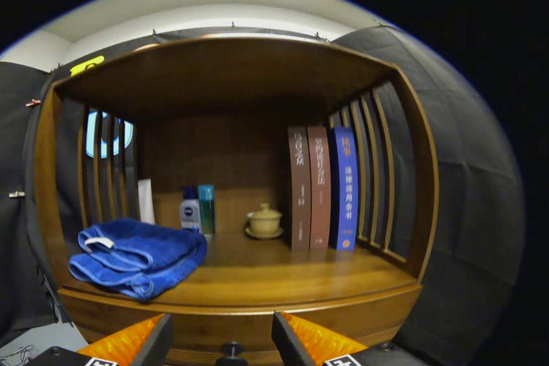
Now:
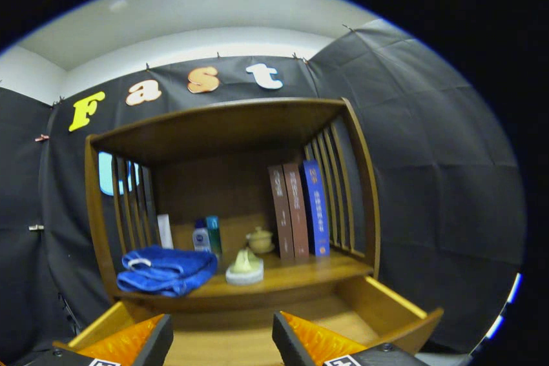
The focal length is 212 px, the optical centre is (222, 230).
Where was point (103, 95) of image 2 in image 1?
[101, 58]
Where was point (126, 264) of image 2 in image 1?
[82, 243]
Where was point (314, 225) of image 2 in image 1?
[341, 210]
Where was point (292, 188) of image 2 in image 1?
[318, 157]
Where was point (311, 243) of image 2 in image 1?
[333, 233]
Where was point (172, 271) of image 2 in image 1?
[139, 259]
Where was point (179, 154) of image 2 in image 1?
[172, 106]
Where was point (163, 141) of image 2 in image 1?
[151, 82]
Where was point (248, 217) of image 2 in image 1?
[252, 191]
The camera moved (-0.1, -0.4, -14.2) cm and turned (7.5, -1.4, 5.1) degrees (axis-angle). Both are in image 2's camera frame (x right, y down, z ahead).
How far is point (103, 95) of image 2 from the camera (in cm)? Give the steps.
In image 1: (101, 58)
Lens distortion: too large to triangulate
Estimated depth ~ 97.8 cm
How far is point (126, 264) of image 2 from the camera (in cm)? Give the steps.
In image 1: (82, 243)
Lens distortion: too large to triangulate
Estimated depth ~ 42.8 cm
